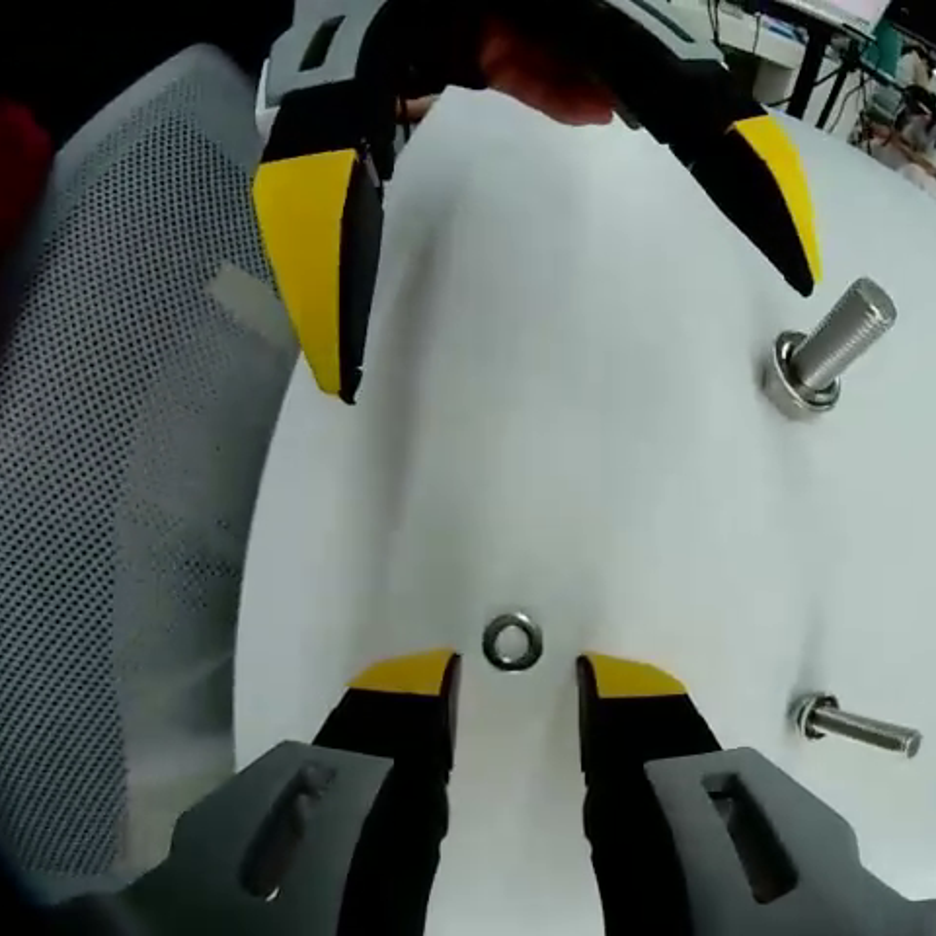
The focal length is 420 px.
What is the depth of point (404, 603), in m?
0.132
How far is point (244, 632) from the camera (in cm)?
13.1
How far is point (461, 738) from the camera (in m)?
0.117
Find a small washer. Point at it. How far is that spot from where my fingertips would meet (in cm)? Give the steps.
Where the fingertips would meet: at (514, 666), depth ≈ 12.5 cm
Small washer: at (511, 640), depth ≈ 12.6 cm
Forward = object depth - fingertip depth = 12.6 - 12.5 = 0.1 cm
Right of the fingertips ≈ -0.1 cm
Down from the fingertips ≈ -0.9 cm
Straight-line distance = sqrt(forward^2 + right^2 + down^2) = sqrt(0.1^2 + (-0.1)^2 + (-0.9)^2) = 0.9 cm
